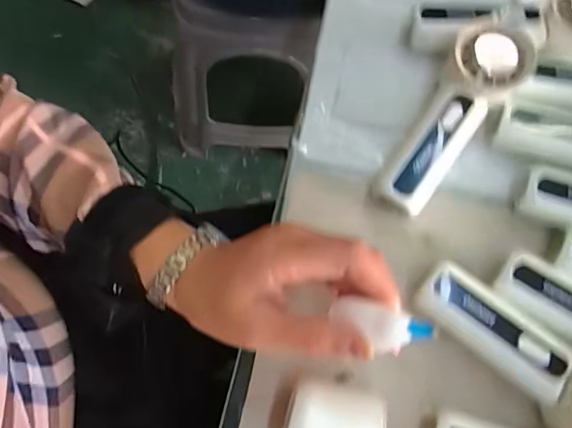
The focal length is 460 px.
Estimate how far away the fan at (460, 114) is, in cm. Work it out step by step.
Endpoints: (517, 29), (381, 197)
True span ~ 16.1 cm
Apparent span = sqrt((517 - 381)**2 + (197 - 29)**2) = 216 px
Distance from the camera = focal length * true span / apparent span = 460 * 16.1 / 216 = 34.3 cm
